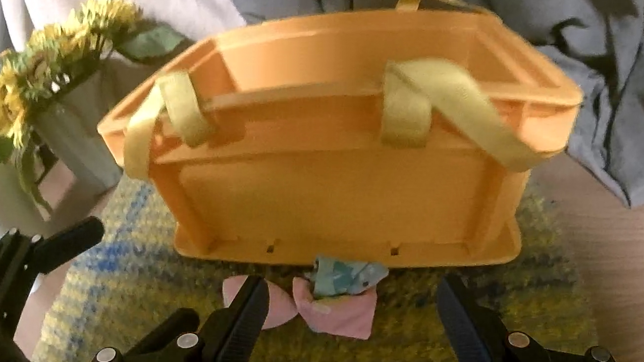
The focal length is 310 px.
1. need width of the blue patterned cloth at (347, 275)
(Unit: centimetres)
roughly 2.2 cm
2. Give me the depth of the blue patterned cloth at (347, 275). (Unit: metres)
Approximately 0.187 m.
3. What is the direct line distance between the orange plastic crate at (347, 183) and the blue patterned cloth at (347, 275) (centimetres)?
Estimated: 5.8 cm.
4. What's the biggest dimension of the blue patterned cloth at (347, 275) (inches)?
2.0 in, roughly.
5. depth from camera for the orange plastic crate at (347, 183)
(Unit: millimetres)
Close to 176 mm.
